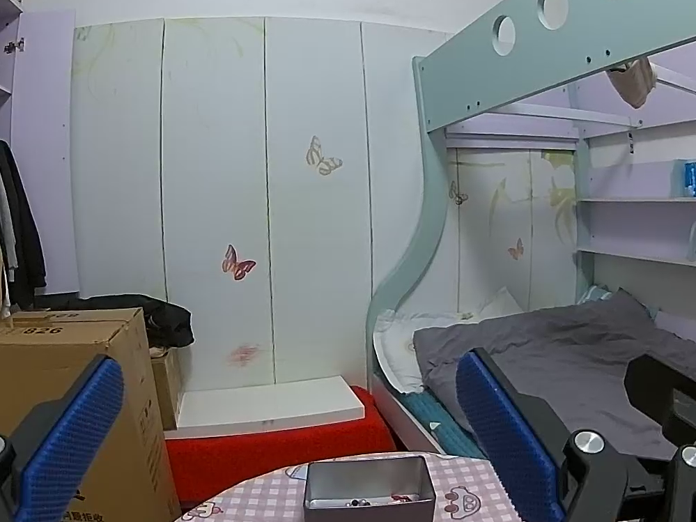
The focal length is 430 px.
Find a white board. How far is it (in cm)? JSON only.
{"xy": [212, 93], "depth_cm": 153.0}
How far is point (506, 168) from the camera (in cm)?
169.8
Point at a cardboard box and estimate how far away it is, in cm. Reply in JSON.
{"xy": [166, 357], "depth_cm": 127.5}
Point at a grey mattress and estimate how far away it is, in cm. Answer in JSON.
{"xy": [568, 355], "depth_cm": 119.3}
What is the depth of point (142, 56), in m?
1.486
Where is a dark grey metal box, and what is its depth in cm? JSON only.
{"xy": [398, 515], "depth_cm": 37.1}
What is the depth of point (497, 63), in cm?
106.9
